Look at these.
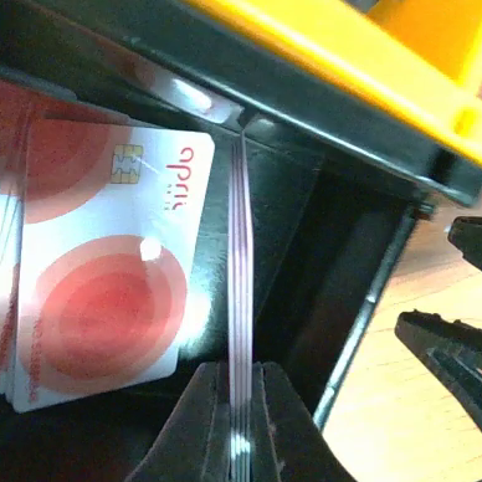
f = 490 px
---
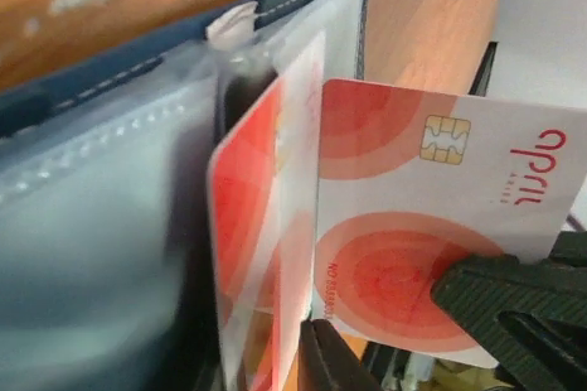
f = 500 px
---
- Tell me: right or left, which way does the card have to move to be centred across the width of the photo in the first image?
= right
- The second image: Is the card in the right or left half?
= right
